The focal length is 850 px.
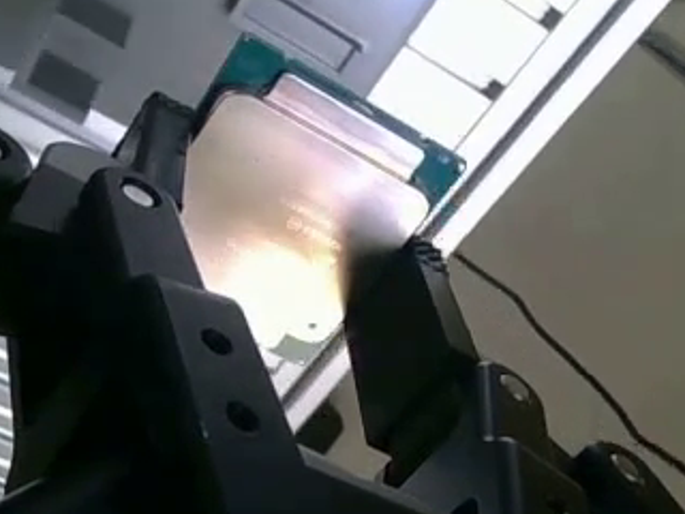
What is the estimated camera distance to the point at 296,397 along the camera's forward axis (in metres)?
0.490

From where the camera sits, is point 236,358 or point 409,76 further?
point 409,76

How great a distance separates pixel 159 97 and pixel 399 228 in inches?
1.84

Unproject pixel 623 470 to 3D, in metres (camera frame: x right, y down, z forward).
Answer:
(0.037, 0.028, 0.115)

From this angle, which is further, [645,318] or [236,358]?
[645,318]

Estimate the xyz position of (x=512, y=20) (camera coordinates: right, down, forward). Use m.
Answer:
(0.075, -0.105, 0.382)

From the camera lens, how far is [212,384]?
0.258 ft

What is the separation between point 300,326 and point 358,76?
0.790 ft

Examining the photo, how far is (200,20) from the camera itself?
356 mm

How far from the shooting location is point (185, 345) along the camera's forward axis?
81mm

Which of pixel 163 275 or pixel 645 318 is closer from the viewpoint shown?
pixel 163 275

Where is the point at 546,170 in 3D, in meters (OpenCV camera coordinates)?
(0.318, -0.137, 1.363)

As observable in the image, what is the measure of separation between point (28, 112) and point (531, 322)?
1.235 metres

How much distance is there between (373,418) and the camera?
0.137 meters

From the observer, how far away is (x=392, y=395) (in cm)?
13.5

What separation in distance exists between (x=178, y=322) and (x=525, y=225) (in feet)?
4.491

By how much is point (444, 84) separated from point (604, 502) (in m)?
0.304

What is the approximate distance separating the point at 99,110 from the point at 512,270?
3.823 feet

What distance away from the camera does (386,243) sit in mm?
149

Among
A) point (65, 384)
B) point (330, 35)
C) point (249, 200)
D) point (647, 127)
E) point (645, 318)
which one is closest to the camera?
point (65, 384)

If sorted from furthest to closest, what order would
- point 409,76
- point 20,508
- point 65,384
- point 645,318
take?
point 645,318 > point 409,76 > point 65,384 > point 20,508

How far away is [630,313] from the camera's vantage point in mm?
1539

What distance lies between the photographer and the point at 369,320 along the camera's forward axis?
15.1 cm
